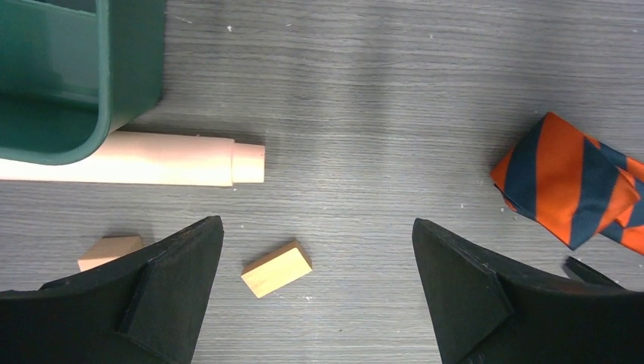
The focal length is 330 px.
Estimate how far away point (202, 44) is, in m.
0.204
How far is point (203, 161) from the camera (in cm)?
20.2
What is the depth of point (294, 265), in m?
0.251
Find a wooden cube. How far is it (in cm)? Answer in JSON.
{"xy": [269, 273], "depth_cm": 25.1}
